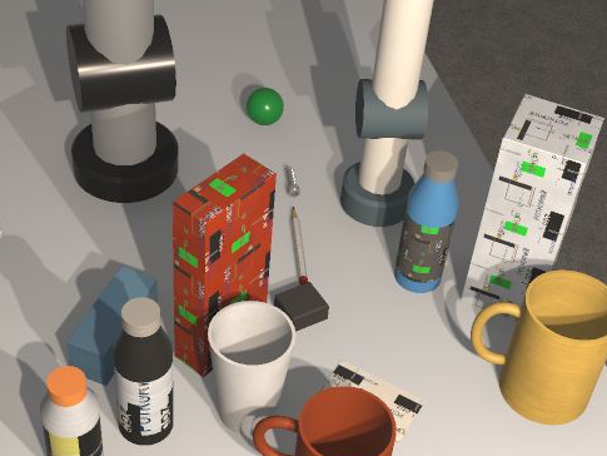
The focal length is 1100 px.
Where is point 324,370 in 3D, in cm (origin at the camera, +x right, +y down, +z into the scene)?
(2.0, 13.1, 101.0)

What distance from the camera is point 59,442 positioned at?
868 millimetres

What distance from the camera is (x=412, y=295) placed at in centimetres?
108.6

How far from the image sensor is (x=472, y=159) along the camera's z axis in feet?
4.08

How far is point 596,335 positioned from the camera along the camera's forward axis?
3.226 feet

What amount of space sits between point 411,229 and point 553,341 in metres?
0.19

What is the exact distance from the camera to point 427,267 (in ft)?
3.49

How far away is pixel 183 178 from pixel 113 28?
0.22 metres

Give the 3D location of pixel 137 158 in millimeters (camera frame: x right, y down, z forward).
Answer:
(-172, -72, 1140)

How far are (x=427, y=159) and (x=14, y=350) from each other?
41.4 centimetres

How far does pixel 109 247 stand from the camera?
1.10 meters

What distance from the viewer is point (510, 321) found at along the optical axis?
1071 mm

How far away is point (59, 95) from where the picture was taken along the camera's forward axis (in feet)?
4.17

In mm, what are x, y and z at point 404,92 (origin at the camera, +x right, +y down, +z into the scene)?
(96, -129, 1048)

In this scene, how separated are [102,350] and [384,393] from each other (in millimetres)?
256

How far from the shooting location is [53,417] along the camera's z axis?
85.4cm

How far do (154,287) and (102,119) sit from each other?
0.20 metres
